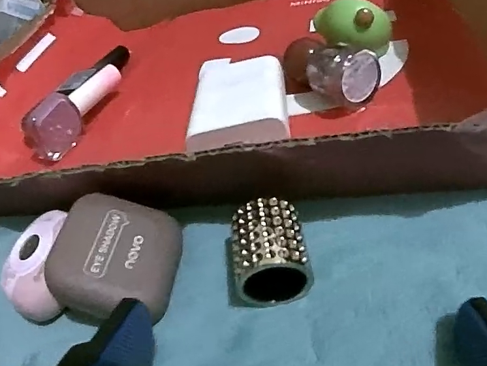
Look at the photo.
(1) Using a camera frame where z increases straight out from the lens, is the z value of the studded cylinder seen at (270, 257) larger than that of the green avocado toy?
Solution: No
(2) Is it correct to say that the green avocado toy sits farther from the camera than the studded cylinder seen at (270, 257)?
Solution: Yes
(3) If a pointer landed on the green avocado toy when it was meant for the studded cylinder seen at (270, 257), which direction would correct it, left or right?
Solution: Left
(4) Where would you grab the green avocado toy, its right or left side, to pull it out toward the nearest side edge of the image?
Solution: Right
